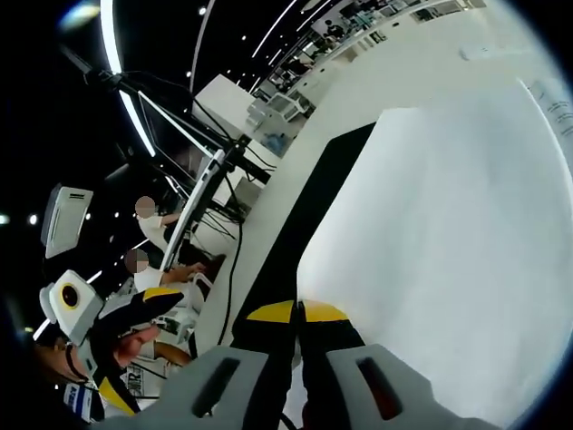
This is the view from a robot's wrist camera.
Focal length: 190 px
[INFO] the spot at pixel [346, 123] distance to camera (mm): 281
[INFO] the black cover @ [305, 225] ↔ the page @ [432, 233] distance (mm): 142
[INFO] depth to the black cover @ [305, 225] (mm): 215
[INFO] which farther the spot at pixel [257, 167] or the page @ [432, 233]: spot at pixel [257, 167]
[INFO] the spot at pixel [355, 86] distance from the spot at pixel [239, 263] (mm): 466
